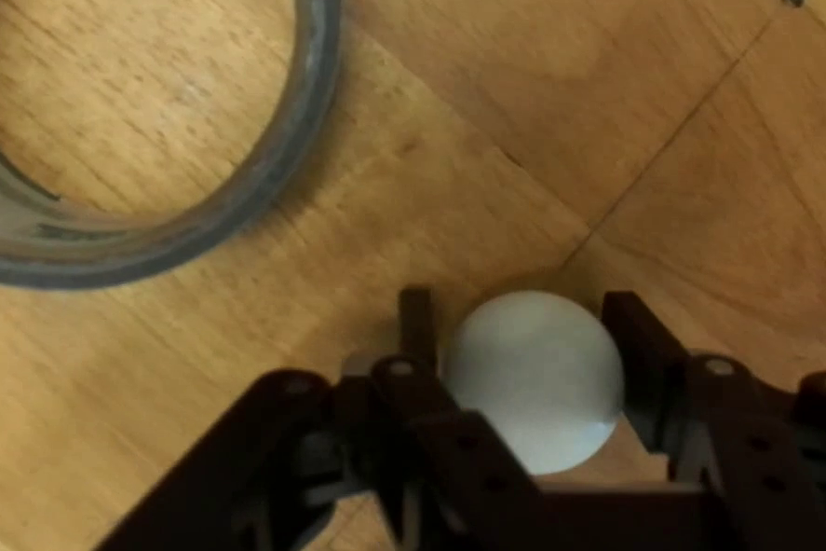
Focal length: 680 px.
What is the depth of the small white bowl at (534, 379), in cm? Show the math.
Physical size ≈ 4.1 cm
Opposite edges: (475, 310), (607, 438)
Apparent size = √((607 - 475)² + (438 - 310)²) = 184 px
Depth = focal length × physical size / apparent size = 680 × 4.1 / 184 = 15.2 cm
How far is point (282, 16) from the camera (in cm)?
15.7
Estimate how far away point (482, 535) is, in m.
0.077
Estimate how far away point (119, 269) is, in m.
0.114
